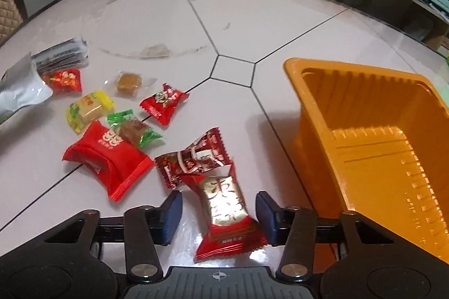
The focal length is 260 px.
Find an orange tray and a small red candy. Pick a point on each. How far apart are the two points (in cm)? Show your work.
Orange tray: pixel (380, 148), depth: about 23.8 cm
Small red candy: pixel (161, 105), depth: about 21.8 cm
Offset in the image plane: about 22.8 cm
Depth offset = 23.8 - 21.8 = 2.0 cm
Distance = sqrt(offset in the image plane^2 + depth offset^2) = sqrt(22.8^2 + 2.0^2) = 22.9 cm
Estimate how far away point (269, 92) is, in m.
0.268
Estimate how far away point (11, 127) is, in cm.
19.9
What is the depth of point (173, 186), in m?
0.181
